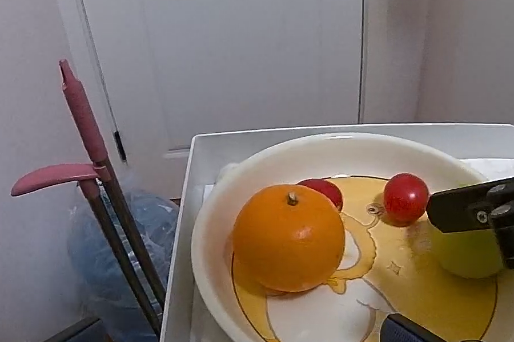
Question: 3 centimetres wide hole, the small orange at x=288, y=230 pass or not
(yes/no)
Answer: No

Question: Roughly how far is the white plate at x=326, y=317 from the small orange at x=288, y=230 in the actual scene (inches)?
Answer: Around 2.1 inches

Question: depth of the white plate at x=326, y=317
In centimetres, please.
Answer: Around 22.1 centimetres

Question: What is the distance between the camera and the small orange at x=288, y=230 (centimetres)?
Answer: Around 20.7 centimetres

